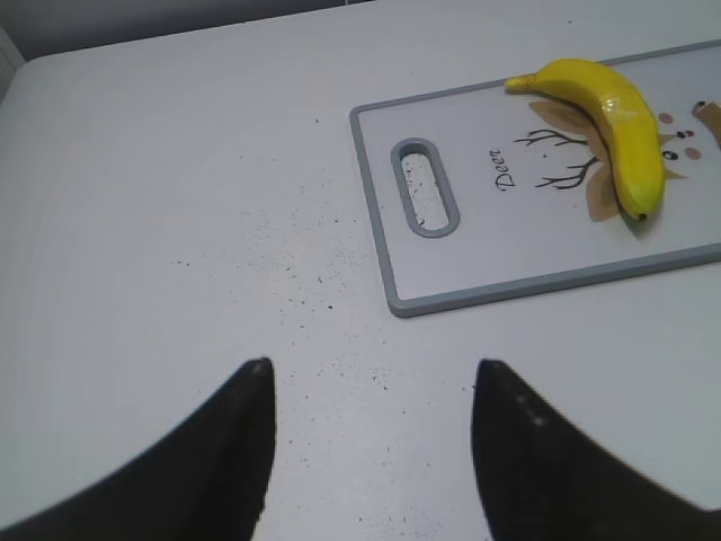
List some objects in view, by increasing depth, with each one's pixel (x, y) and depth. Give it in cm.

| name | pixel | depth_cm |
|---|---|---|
| yellow banana | [629, 129] | 42.0 |
| white cutting board | [530, 183] | 44.0 |

